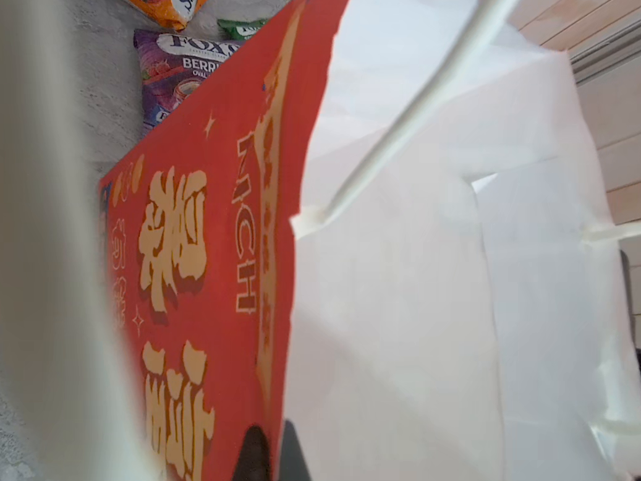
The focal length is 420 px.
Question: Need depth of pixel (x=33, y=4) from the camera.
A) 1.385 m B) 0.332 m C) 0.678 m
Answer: B)

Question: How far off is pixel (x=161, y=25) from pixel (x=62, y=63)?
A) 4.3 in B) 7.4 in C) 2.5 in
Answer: A)

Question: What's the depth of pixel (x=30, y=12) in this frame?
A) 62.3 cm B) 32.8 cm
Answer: B)

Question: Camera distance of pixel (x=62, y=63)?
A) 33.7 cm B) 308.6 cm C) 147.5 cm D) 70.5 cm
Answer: A)

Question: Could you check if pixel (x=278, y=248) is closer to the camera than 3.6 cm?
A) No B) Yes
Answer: A)

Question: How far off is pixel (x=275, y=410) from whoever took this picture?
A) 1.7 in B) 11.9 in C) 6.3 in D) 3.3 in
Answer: D)

